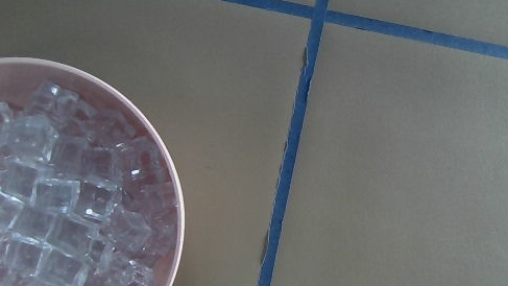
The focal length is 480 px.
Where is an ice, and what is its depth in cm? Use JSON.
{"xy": [54, 194], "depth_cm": 32.3}
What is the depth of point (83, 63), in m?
0.388
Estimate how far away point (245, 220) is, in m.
0.389
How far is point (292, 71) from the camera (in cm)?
39.2
